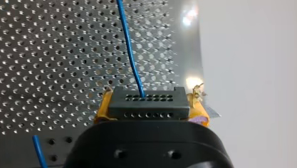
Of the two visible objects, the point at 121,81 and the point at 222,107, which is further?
the point at 222,107

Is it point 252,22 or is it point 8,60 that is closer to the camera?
point 8,60

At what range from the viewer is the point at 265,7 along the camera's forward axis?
419 millimetres

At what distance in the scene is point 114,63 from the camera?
38.9 centimetres

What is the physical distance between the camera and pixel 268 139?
445mm

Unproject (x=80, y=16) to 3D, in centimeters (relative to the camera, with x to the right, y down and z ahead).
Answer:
(-12.1, -11.9, 37.9)

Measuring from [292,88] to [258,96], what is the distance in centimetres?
7.5

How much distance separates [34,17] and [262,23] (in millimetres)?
422

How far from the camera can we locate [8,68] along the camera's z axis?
0.370 m

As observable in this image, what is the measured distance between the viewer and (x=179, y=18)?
398 millimetres

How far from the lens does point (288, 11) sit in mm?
424

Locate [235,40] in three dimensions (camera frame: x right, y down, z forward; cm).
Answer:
(16.9, -8.5, 41.8)

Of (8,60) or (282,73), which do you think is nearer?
(8,60)

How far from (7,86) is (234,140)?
442mm

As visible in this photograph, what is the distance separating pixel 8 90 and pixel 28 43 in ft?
0.294

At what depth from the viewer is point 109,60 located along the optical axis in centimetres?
38.8

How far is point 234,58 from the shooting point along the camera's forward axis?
42.1cm
